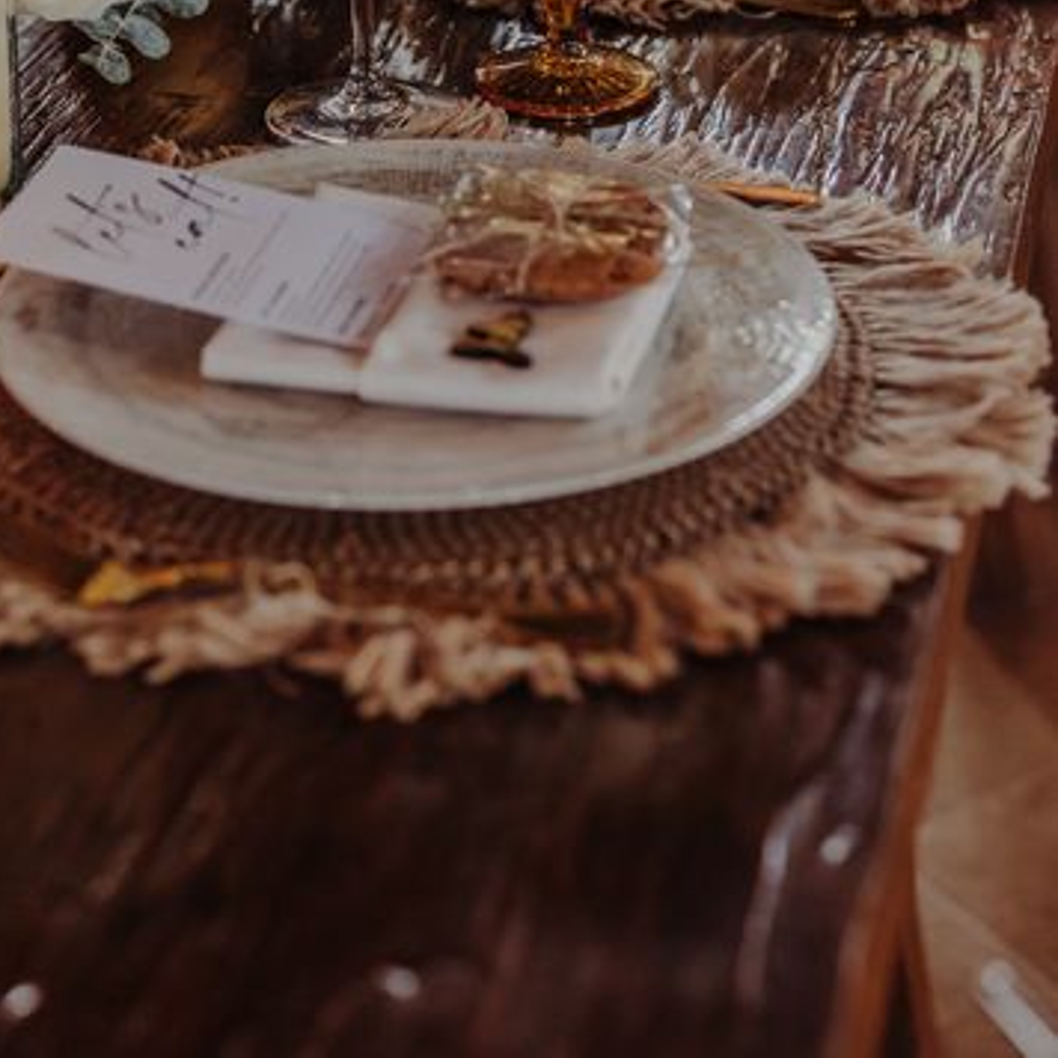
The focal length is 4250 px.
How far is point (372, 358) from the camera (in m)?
1.301
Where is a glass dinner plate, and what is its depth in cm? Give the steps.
Location: (411, 453)
Opposite edges: (7, 387), (827, 346)
Size in pixels = sqrt((827 - 7)^2 + (387 - 346)^2) = 821 px
Actual size ≈ 25.2 cm
Distance = focal length * actual size / size in pixels = 4250 * 25.2 / 821 = 130.5 cm
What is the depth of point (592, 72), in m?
1.643
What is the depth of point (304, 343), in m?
1.326
